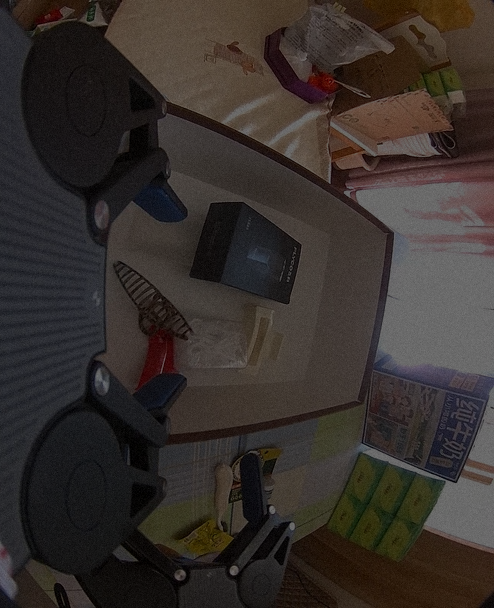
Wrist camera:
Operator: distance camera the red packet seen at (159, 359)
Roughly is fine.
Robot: About 27 centimetres
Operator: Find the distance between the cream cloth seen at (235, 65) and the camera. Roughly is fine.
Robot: About 59 centimetres
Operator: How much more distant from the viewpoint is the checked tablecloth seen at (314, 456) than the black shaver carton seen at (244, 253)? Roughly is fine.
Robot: About 23 centimetres
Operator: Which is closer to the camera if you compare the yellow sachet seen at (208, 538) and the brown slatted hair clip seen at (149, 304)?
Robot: The brown slatted hair clip
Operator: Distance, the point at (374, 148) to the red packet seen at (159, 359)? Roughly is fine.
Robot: About 132 centimetres
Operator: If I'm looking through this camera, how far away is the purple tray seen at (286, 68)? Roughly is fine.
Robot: About 64 centimetres
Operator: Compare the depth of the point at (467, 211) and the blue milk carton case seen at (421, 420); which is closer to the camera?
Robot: The blue milk carton case seen at (421, 420)
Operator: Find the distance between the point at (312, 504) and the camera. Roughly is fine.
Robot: About 53 centimetres
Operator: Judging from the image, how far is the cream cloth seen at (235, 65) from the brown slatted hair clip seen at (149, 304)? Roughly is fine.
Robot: About 74 centimetres
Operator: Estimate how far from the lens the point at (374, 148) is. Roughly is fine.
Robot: About 111 centimetres
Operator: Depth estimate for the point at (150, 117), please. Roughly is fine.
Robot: About 7 centimetres
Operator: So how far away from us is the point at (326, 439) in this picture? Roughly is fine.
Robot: About 51 centimetres
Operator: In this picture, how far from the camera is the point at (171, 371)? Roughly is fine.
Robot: About 28 centimetres
